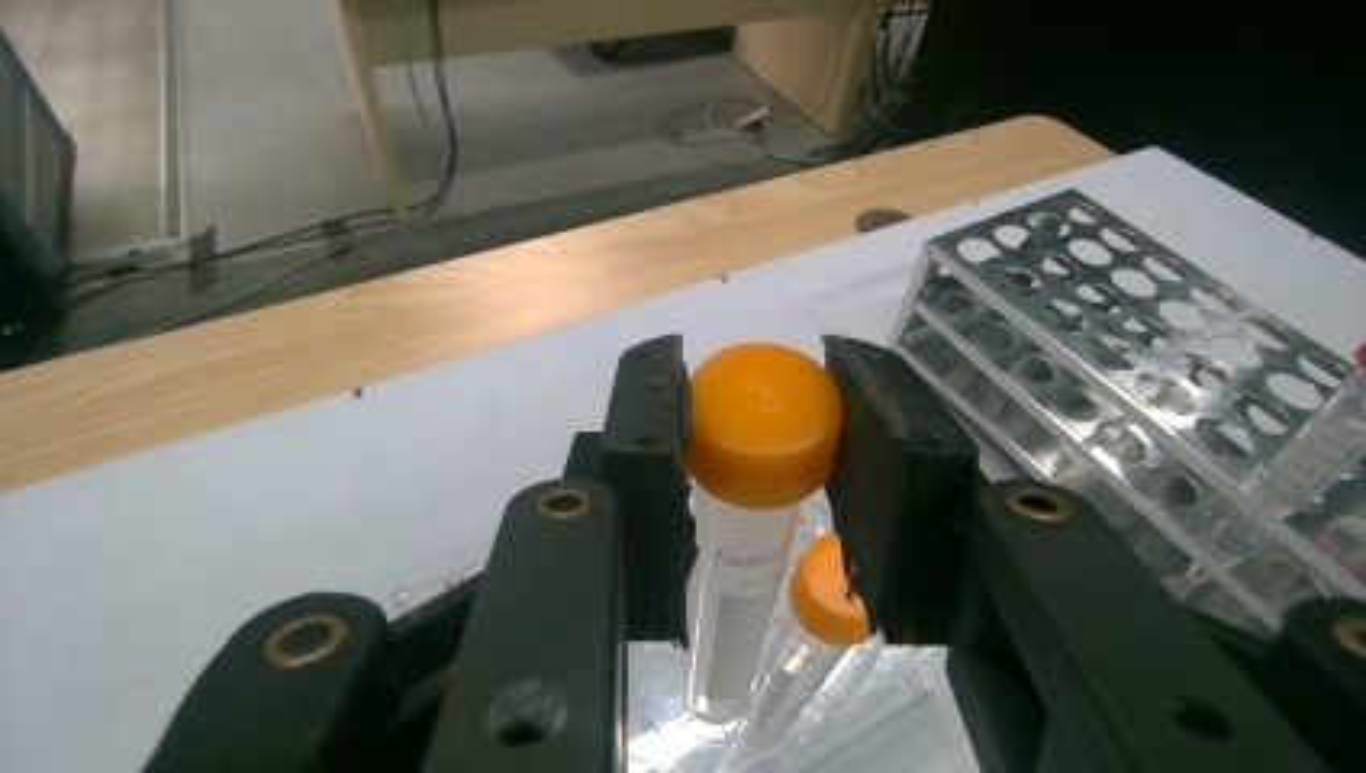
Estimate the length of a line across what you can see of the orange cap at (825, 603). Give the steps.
Actual span ≈ 2.0 cm
Opposite edges: (806, 553), (842, 646)
Span in the image = √((842 − 806)² + (646 − 553)²) = 100 px
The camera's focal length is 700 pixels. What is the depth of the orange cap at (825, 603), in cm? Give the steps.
Distance = focal length × actual span ÷ span in the image = 700 × 2.0 ÷ 100 = 14.0 cm
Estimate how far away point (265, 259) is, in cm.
145.0
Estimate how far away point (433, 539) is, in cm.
27.7
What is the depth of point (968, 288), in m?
0.31
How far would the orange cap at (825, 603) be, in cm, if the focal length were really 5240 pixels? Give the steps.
Distance = focal length × actual span ÷ span in the image = 5240 × 2.0 ÷ 100 = 104.8 cm
